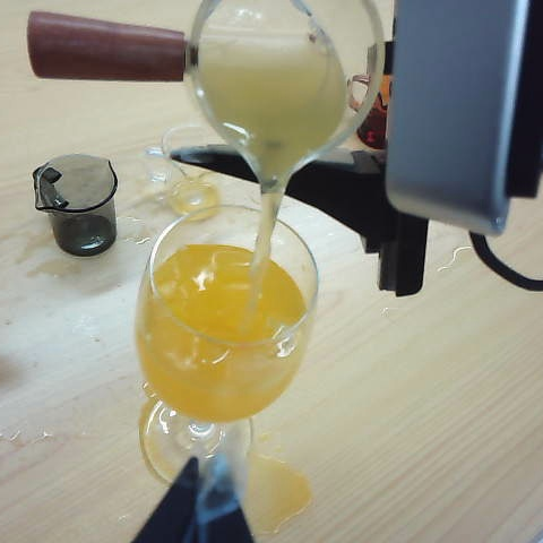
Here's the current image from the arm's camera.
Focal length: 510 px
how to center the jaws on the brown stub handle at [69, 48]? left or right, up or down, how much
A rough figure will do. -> 5 cm left / 6 cm up.
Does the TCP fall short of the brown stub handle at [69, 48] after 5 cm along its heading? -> Yes.
